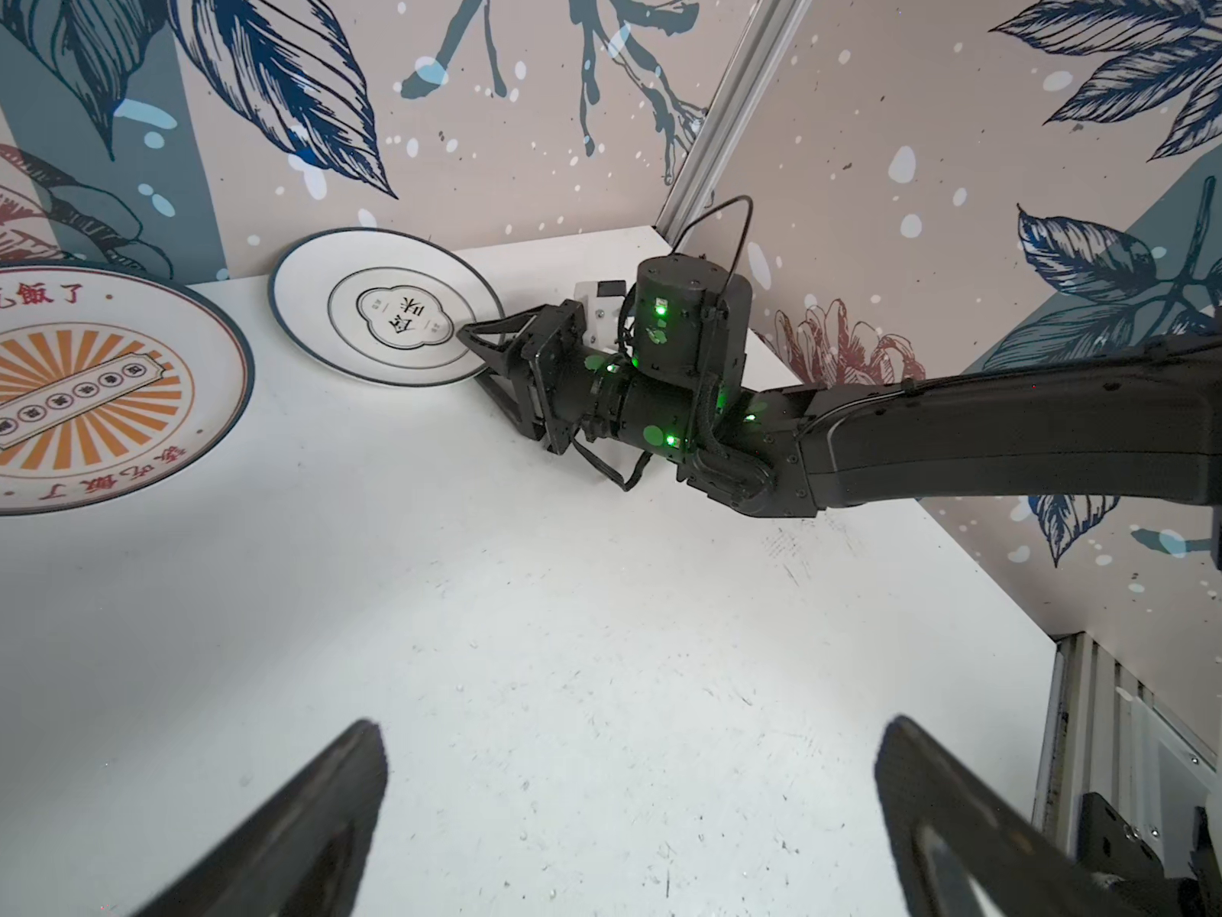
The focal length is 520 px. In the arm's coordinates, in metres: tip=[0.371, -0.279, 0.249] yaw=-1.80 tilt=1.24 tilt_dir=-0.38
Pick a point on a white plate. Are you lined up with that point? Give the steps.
White plate: pixel (75, 377)
Going straight down, the gripper lands at: (439, 882)
Offset right in the picture ≈ -0.265 m
Offset up in the picture ≈ 0.214 m
Picture right, in the arm's axes = (cos(yaw), sin(yaw)) = (cos(-1.80), sin(-1.80)) = (-0.227, -0.974)
Picture up, in the arm's axes = (-sin(yaw), cos(yaw)) = (0.974, -0.227)
Move = offset right × picture right + offset up × picture up = -0.265 × (-0.227, -0.974) + 0.214 × (0.974, -0.227) = (0.269, 0.210) m
Goal = tip + move = (0.371, -0.279) + (0.269, 0.210) = (0.640, -0.069) m
Length of the move = √(0.269² + 0.210²) = 0.341 m
Lined up (within 0.02 m)? 0.341 ≥ 0.02, so no
